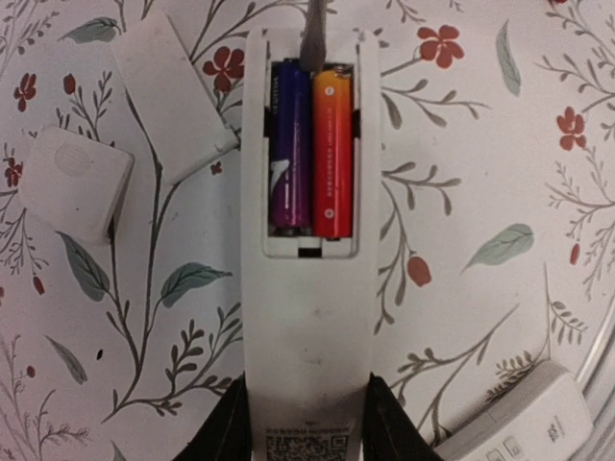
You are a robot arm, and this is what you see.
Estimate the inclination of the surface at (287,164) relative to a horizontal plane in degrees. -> 3
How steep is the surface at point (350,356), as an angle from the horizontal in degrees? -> 5
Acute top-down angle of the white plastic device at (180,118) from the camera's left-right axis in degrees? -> 59
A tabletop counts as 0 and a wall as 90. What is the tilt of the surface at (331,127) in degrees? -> 3
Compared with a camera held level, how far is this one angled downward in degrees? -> 85
